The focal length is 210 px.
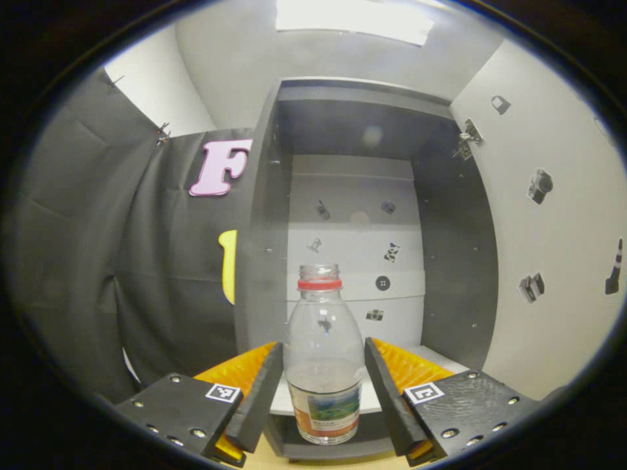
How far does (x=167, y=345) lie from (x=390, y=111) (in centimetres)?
109.0

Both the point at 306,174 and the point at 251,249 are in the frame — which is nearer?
the point at 251,249

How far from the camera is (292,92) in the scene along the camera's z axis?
319 mm

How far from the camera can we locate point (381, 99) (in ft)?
1.04

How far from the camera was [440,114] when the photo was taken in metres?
0.31

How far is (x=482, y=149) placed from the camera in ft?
0.80

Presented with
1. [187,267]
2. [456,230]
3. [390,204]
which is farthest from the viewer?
[187,267]

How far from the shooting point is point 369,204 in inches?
21.98

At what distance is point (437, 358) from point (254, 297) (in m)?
0.44

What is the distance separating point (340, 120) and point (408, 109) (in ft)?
0.50

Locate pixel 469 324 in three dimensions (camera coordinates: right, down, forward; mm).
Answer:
(298, 198, 283)

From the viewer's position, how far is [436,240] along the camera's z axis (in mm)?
451

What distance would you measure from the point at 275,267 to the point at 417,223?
16.43 inches

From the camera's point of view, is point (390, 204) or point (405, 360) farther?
point (390, 204)

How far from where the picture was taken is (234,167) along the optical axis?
804 mm

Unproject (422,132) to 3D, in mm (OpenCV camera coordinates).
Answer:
(258, -283, 394)

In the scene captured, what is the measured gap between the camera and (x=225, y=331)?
23.23 inches
